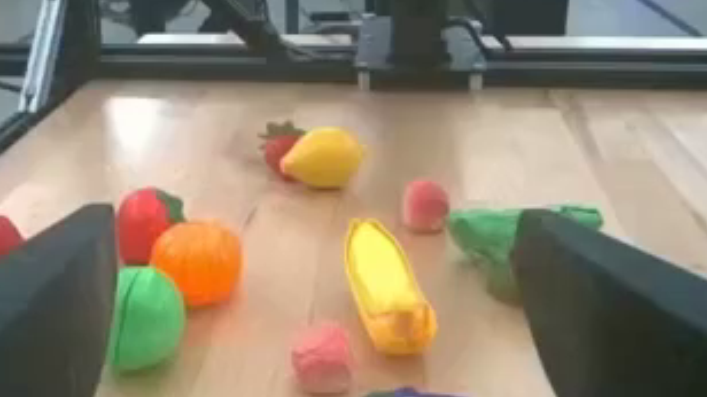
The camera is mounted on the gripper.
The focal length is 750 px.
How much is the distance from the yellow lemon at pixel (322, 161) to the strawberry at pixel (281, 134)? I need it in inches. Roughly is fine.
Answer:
2
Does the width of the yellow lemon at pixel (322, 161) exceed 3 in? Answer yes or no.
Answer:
No
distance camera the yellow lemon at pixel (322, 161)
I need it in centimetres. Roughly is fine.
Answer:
53
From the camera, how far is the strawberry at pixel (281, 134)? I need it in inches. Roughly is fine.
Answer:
22
